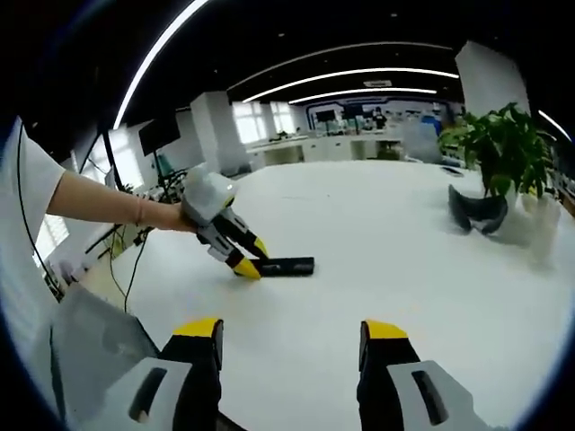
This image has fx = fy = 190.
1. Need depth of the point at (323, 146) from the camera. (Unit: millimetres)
Around 2324 mm.
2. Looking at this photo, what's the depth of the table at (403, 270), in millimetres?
Its depth is about 266 mm.
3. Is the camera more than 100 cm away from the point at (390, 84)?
Yes.
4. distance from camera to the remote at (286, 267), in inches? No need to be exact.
Maybe 13 in.
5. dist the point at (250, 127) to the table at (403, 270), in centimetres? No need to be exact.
Somewhere around 450 cm.
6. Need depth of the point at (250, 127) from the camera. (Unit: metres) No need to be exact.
The point at (250, 127) sits about 3.89 m away.
